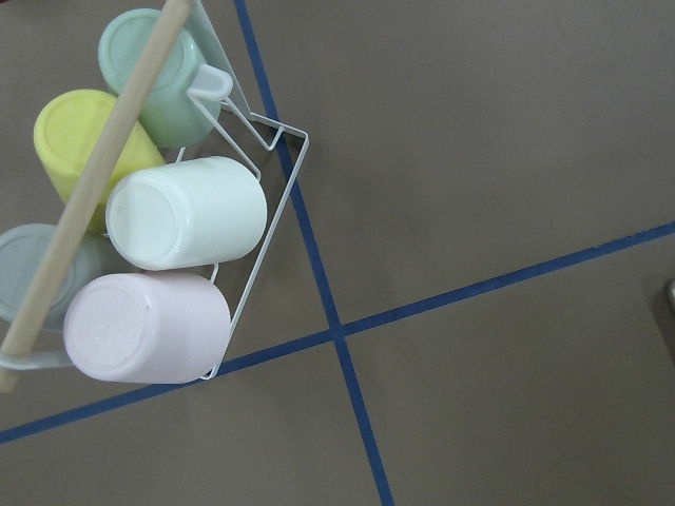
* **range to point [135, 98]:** 27.1 cm
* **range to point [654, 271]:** 41.8 cm
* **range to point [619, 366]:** 40.8 cm
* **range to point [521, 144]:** 43.9 cm
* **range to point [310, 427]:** 41.0 cm
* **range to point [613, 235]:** 42.4 cm
